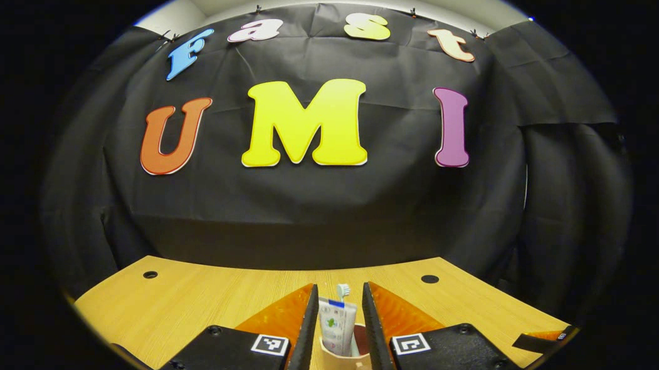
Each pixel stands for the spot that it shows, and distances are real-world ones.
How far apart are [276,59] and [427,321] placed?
0.757 meters

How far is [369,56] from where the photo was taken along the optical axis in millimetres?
560

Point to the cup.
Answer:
[340,361]

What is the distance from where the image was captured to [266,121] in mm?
520

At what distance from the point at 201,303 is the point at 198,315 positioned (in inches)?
1.82

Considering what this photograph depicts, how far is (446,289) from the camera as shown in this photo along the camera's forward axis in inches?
14.76

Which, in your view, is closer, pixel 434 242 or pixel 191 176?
pixel 191 176

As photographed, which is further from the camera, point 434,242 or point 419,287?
point 434,242

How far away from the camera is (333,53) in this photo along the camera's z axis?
1.802ft

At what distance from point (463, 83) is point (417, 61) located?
20.3 centimetres

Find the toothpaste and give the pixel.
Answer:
[337, 325]

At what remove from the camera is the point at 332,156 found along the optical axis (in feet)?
1.744

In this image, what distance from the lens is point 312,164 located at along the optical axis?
53.2 centimetres

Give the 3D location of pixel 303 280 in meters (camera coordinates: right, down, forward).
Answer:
(-0.073, 0.282, 0.466)

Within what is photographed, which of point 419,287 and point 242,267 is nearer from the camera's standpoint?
point 419,287

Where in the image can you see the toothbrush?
(343, 290)

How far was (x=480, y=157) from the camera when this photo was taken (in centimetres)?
55.7

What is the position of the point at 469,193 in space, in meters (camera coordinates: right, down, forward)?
(0.478, 0.019, 0.566)

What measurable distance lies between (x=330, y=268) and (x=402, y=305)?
0.490m

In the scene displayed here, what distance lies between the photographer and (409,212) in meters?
0.555

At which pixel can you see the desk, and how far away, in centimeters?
[195,300], 30.4 centimeters
